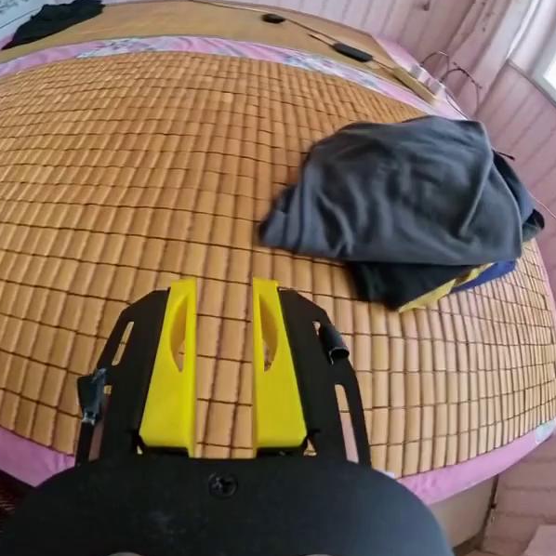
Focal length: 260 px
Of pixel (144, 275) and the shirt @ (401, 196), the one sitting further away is the shirt @ (401, 196).
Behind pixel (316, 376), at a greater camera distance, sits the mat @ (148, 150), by 249 millimetres.
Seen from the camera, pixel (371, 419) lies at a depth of 250 millimetres.
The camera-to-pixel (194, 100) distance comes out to 399 millimetres.
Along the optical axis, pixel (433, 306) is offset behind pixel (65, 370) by 150 millimetres.
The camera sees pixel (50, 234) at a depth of 231 millimetres.
